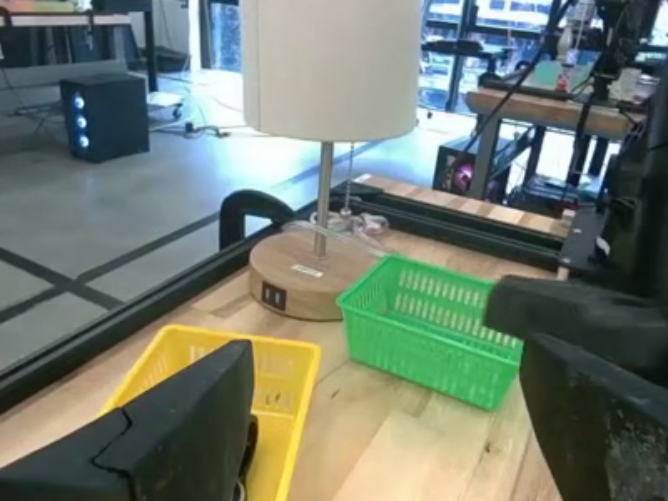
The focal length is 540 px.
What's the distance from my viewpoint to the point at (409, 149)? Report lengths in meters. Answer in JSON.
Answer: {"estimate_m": 3.62}
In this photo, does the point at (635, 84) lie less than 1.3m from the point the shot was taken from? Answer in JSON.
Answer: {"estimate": false}
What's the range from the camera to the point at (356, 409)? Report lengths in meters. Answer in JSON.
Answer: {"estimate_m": 0.40}
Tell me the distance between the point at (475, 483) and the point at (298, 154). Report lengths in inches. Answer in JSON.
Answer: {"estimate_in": 142}
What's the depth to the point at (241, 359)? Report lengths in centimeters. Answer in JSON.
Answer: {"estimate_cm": 9}
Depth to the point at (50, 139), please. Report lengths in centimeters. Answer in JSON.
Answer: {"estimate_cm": 380}
